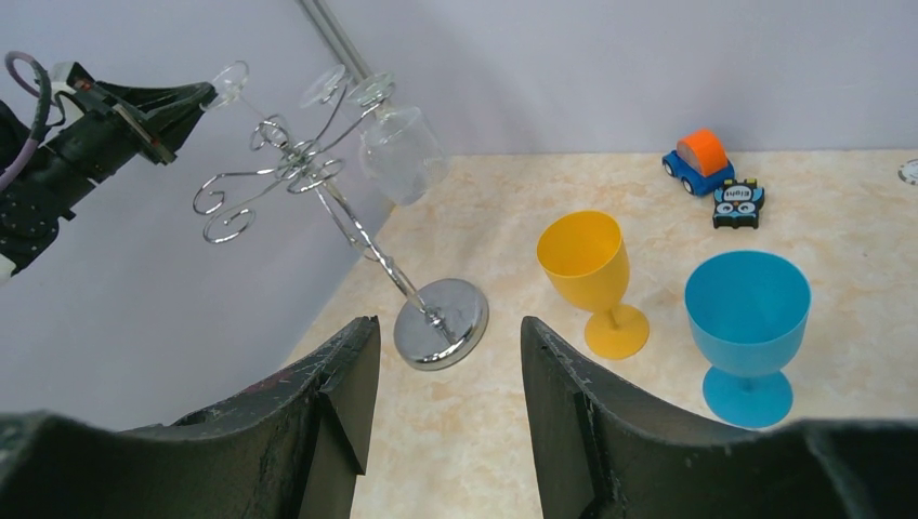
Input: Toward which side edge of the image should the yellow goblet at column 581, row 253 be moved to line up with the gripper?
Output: Left
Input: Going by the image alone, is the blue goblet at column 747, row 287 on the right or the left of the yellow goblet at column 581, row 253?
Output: Right
